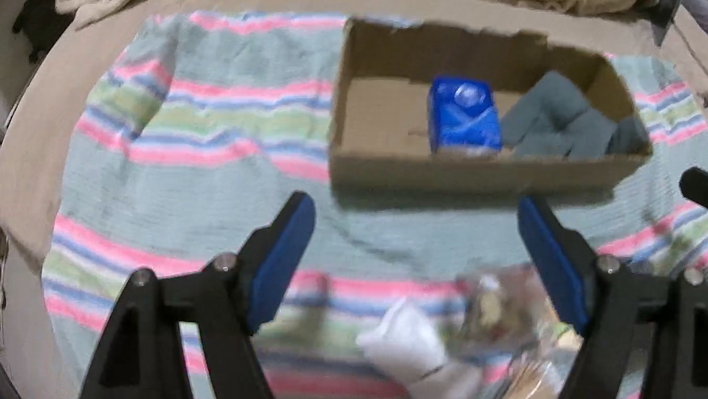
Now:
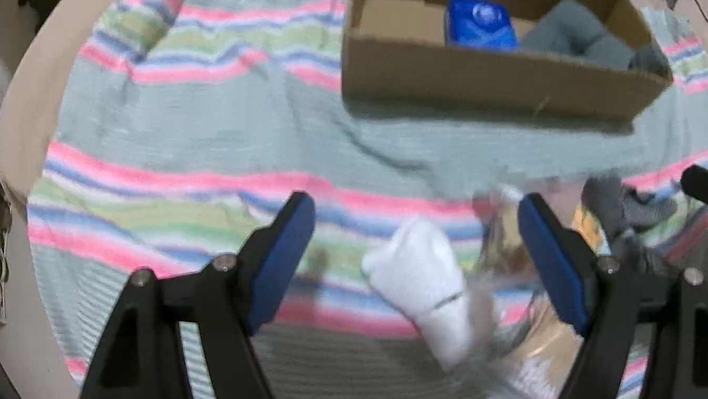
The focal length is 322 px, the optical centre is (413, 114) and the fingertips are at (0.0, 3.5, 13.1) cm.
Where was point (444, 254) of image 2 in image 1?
[429, 332]
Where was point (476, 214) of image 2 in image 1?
[457, 295]
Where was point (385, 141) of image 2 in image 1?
[371, 233]
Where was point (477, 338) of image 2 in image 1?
out of view
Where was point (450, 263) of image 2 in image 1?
[434, 340]
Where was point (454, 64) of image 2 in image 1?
[434, 171]
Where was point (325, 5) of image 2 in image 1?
[312, 87]
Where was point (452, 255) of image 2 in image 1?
[436, 333]
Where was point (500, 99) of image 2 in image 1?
[481, 189]
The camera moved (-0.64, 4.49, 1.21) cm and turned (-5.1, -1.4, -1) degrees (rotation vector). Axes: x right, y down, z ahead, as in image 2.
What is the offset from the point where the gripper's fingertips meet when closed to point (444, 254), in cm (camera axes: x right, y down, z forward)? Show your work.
Match in image 1: (429, 332)
Lens distortion: too large to triangulate
Depth ≈ 16.4 cm
Right of the camera ≈ 1.7 cm
Down from the camera ≈ 7.6 cm
Offset = (right, down, depth) - fingertips = (1.7, 7.6, 16.4) - (0.0, 3.5, 13.1) = (1.7, 4.1, 3.3) cm
Between the fingers? no
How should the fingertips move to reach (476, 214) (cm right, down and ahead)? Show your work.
Match in image 1: (457, 295)
Lens distortion: too large to triangulate
Depth ≈ 20.5 cm
Right of the camera ≈ 4.2 cm
Down from the camera ≈ 6.6 cm
Offset = (right, down, depth) - fingertips = (4.2, 6.6, 20.5) - (0.0, 3.5, 13.1) = (4.2, 3.1, 7.4) cm
Between the fingers? no
